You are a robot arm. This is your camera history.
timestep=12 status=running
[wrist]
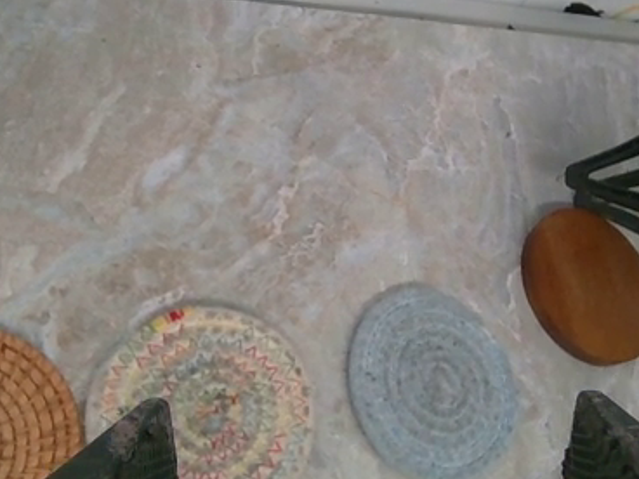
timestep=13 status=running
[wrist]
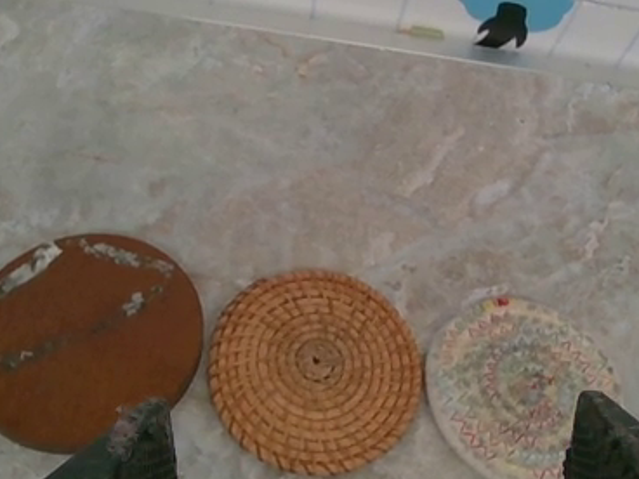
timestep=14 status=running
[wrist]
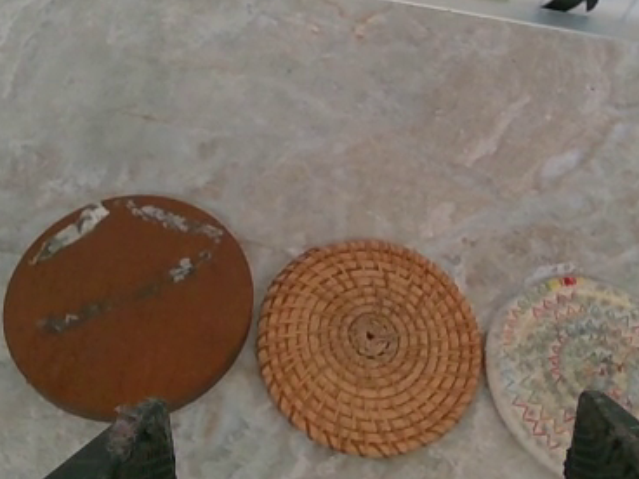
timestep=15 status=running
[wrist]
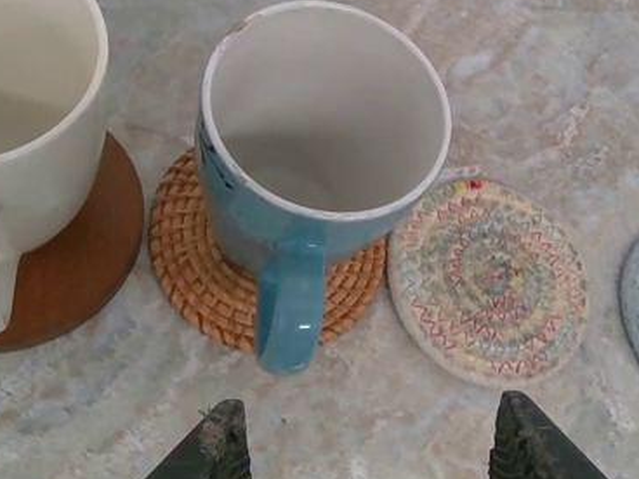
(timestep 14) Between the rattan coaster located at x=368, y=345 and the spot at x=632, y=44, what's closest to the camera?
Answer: rattan coaster located at x=368, y=345
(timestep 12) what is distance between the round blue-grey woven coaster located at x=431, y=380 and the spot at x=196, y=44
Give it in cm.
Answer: 24.4
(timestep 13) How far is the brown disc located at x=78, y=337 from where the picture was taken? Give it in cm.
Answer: 32.9
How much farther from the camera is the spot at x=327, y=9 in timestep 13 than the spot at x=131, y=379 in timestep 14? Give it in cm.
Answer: 22.9
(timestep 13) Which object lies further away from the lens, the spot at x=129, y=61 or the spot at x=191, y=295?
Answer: spot at x=129, y=61
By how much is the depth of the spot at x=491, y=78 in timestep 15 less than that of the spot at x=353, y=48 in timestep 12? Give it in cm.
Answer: 7.9
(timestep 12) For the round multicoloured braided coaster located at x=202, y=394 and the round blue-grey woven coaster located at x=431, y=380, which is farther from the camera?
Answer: round blue-grey woven coaster
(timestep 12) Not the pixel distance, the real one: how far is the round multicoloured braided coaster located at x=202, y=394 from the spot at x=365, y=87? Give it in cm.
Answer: 23.2
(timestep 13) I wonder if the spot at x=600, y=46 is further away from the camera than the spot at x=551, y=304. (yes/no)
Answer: yes
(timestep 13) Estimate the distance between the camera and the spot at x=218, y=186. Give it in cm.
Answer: 40.5
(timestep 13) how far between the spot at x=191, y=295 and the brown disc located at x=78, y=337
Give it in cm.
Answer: 5.6
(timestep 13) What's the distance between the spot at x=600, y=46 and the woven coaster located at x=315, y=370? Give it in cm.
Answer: 38.1
